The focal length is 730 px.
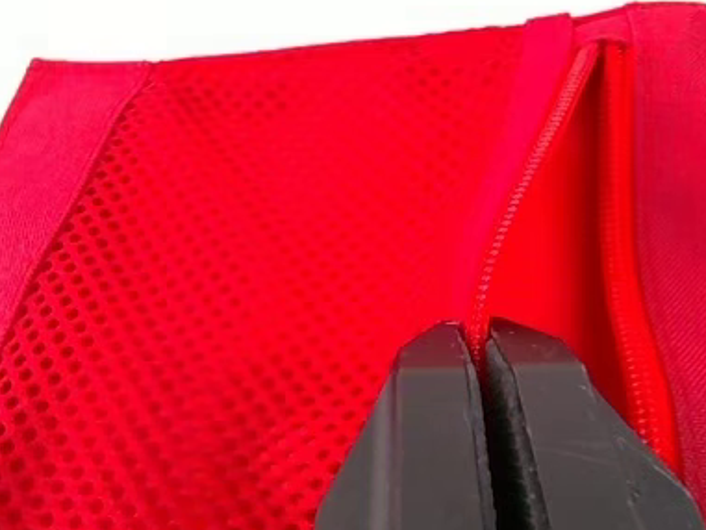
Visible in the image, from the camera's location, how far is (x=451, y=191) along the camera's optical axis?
0.145m

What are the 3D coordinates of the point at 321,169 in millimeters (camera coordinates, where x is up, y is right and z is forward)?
(21, -7, 160)

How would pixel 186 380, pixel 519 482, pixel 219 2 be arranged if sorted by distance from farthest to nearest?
pixel 219 2 → pixel 186 380 → pixel 519 482

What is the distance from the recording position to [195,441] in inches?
5.21

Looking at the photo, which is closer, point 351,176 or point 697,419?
point 697,419

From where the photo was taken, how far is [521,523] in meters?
0.062

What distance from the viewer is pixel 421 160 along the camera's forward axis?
0.153 metres

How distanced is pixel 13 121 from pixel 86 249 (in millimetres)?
58

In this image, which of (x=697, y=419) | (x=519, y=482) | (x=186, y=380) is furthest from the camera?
(x=186, y=380)

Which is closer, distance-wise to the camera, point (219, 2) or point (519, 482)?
point (519, 482)

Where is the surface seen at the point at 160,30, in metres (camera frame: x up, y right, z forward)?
(0.071, -0.058, 0.225)

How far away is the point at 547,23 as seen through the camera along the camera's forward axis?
0.514 ft

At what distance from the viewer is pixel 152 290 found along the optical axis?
15.2 cm

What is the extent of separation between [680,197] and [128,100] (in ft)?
0.431

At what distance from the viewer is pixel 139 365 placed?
0.143m

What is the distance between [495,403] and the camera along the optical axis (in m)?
0.076

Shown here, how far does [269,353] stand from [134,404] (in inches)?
1.06

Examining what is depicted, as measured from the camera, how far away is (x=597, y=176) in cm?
12.7

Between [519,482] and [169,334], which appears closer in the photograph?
[519,482]

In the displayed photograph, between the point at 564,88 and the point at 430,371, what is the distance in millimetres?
80

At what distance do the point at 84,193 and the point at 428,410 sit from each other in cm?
12.6

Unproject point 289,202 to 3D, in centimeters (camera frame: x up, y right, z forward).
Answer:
(1.3, -1.3, 15.8)
